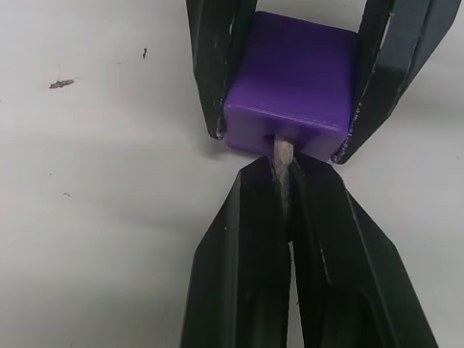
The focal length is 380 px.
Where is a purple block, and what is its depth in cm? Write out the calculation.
Position in the image: (290, 90)
Edges: (237, 77), (350, 102)
Size in the image = √((350 − 237)² + (102 − 77)²) = 116 px
Physical size ≈ 2.6 cm
Depth = focal length × physical size ÷ size in the image = 380 × 2.6 ÷ 116 = 8.5 cm
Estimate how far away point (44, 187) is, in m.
0.10
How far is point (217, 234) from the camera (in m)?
0.07
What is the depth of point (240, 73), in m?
0.09
